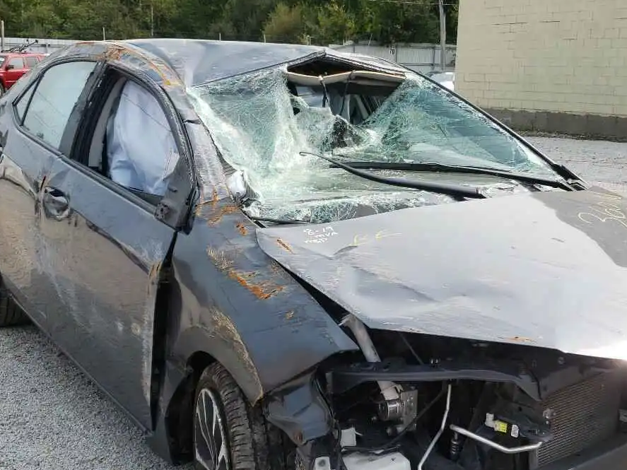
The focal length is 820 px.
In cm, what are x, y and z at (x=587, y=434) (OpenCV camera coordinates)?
(79, 57, 233)

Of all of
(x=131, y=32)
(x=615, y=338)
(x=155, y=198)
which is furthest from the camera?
(x=131, y=32)

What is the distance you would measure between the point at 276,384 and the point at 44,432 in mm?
1930

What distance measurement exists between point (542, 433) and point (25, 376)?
3040 mm

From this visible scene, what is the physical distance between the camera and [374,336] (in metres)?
2.26

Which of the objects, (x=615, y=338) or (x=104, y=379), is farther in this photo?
(x=104, y=379)

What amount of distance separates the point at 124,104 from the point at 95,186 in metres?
0.38

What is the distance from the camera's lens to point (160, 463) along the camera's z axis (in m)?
3.41

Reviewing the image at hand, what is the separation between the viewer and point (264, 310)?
2.34 metres

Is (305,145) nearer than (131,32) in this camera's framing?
Yes

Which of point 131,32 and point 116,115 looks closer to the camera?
point 116,115

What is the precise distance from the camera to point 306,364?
2.17m

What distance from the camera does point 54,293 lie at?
3775 mm

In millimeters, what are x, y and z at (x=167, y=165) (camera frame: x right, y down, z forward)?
(-537, -256, 3056)

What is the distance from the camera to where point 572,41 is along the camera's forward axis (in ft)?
57.6

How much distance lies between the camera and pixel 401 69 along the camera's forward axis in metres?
4.21

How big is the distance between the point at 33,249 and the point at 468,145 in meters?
2.11

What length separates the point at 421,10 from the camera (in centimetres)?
5640

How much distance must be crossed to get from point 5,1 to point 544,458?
71.1m

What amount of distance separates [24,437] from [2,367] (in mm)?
896

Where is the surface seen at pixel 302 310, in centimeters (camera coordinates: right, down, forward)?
(-3, 21, 229)

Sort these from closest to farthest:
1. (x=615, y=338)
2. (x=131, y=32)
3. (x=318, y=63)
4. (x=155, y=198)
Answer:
(x=615, y=338) → (x=155, y=198) → (x=318, y=63) → (x=131, y=32)

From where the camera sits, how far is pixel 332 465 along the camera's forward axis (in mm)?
2117
